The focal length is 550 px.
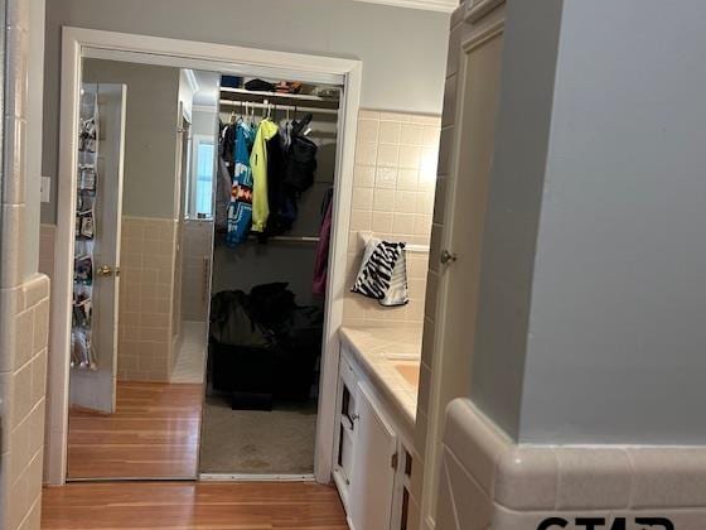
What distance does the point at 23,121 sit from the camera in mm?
969

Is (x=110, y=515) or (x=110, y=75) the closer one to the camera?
(x=110, y=515)

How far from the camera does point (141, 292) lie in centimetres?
359

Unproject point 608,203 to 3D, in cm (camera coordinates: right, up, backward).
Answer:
(23, 6, -51)

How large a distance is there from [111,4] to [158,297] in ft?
6.26

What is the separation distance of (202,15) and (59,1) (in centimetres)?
57

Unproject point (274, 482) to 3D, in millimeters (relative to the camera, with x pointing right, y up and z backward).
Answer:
(-386, -1061, -2693)

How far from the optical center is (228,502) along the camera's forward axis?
249 cm

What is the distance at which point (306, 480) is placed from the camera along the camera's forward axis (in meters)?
2.73

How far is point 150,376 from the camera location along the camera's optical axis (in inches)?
144

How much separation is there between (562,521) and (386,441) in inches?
53.5

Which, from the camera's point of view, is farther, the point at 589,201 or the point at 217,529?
the point at 217,529

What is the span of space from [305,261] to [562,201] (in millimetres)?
3308

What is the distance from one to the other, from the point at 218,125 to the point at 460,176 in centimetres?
216

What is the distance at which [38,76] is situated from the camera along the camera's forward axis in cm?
111

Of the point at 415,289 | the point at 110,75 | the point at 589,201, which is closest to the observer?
the point at 589,201

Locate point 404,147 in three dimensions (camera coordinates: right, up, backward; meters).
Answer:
(0.24, 0.55, -2.58)

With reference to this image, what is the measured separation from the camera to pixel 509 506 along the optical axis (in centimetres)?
51

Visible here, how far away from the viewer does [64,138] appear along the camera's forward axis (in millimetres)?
2252

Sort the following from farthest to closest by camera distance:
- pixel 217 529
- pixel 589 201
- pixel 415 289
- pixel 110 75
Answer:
pixel 110 75 → pixel 415 289 → pixel 217 529 → pixel 589 201

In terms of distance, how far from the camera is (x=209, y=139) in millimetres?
4410

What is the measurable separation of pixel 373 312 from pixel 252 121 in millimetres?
1499

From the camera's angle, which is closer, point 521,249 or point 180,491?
point 521,249
